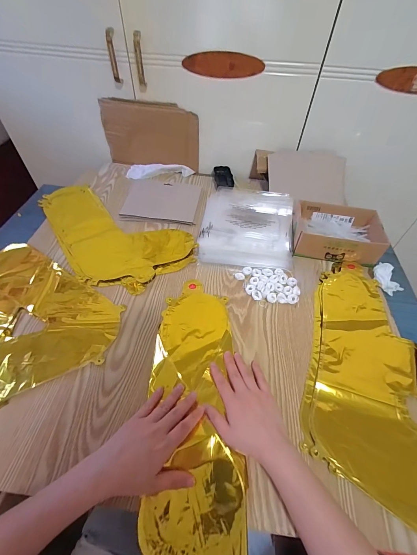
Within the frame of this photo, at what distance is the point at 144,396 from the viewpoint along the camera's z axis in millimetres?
392

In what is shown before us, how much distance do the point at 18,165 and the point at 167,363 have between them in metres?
0.96

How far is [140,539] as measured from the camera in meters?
0.29

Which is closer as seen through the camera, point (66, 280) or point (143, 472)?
point (143, 472)

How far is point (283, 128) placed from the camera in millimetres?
728

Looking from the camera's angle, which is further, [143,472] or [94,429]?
[94,429]

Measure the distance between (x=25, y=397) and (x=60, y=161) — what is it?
1033 mm

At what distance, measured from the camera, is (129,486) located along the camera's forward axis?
29.7 cm

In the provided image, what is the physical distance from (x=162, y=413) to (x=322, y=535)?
0.740 ft

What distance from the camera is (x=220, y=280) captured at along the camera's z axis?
21.44 inches

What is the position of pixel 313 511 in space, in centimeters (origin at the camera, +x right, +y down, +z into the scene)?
(12.0, 26.9, 29.2)

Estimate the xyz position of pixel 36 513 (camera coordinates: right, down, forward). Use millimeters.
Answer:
(-183, 251, 271)

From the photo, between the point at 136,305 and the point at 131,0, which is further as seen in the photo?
the point at 131,0

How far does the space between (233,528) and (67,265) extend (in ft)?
1.74

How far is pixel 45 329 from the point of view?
1.488 ft

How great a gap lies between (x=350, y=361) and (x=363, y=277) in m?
0.20

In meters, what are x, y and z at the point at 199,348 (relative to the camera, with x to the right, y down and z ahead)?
(-0.015, 0.123, 0.443)

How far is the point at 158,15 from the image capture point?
60.6 cm

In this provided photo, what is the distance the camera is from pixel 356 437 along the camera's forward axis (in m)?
0.36

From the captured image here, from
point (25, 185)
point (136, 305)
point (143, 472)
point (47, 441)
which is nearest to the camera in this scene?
point (143, 472)

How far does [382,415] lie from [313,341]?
5.52 inches

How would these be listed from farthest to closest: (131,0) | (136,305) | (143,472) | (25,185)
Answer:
(25,185) → (131,0) → (136,305) → (143,472)

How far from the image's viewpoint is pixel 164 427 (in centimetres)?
34.5
